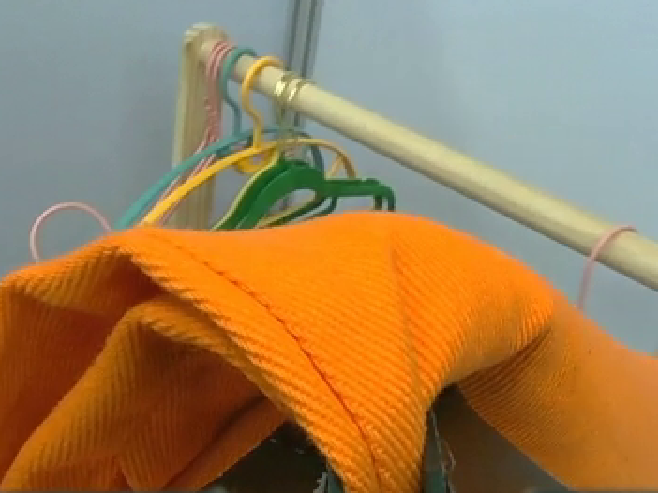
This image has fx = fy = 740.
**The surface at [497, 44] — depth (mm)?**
That's 809mm.

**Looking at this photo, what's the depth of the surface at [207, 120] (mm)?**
About 744mm.

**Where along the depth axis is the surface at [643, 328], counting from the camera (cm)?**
Estimated at 74.5cm.

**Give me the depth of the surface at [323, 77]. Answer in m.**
1.006m from the camera.

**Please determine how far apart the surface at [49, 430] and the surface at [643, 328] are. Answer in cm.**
Approximately 72.6cm.

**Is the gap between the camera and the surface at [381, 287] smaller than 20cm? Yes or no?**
yes

